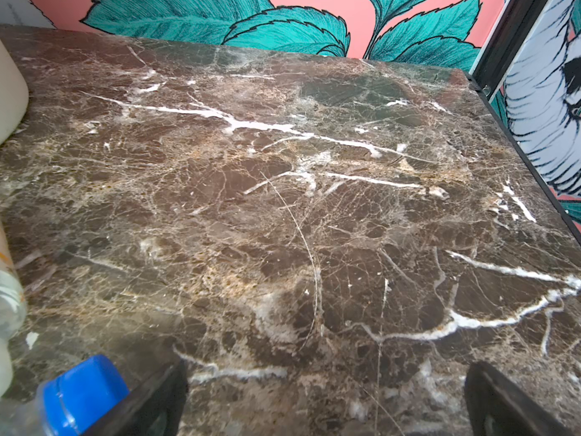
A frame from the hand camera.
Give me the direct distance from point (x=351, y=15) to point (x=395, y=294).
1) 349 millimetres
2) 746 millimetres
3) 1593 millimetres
1
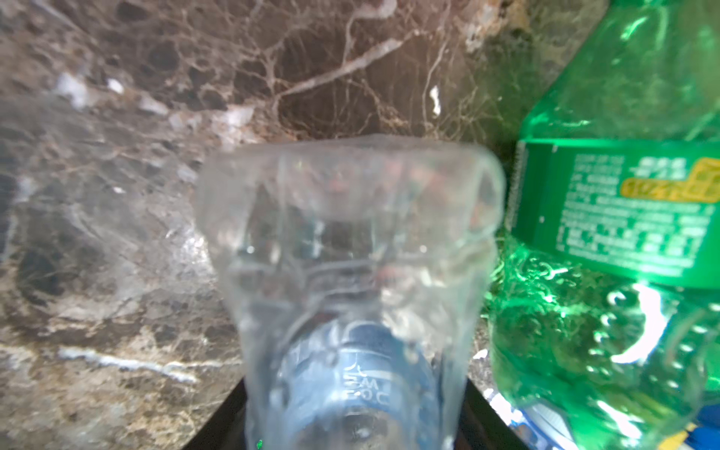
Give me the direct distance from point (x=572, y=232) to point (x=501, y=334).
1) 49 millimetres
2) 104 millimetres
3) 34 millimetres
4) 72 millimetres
1
